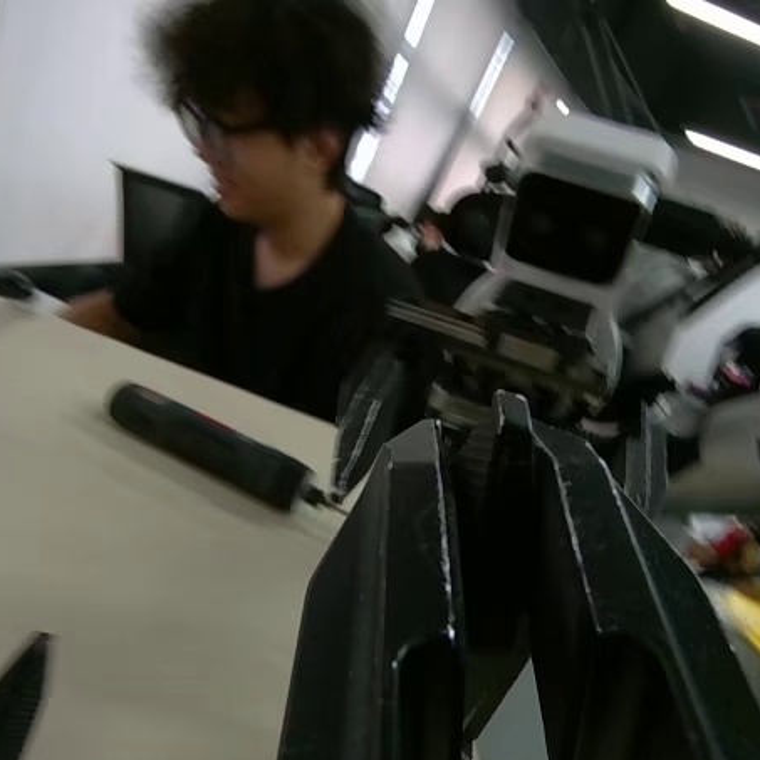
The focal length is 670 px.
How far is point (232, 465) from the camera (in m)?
0.510
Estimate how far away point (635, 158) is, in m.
0.200
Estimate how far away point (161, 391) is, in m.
0.627
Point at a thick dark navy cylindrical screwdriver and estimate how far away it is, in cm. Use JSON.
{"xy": [265, 473], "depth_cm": 50.7}
